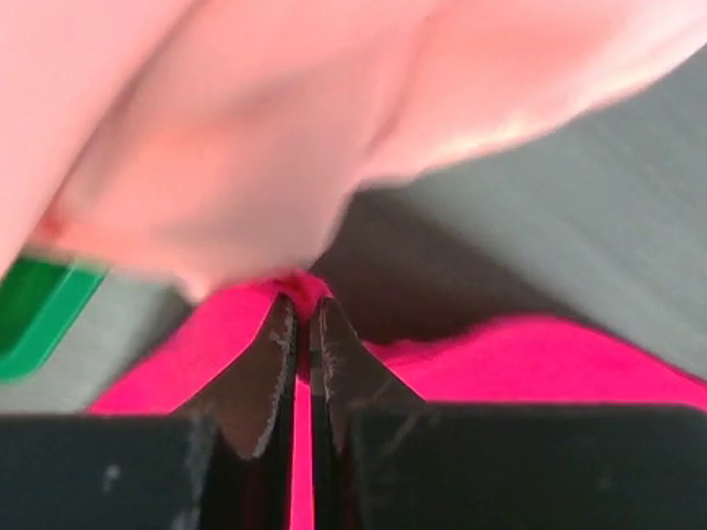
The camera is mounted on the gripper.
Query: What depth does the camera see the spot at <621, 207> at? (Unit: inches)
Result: 11.7 inches
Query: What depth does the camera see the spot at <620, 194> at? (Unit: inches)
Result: 11.5 inches
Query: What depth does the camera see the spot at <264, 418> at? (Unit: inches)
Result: 3.1 inches
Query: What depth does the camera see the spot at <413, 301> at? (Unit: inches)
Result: 11.9 inches
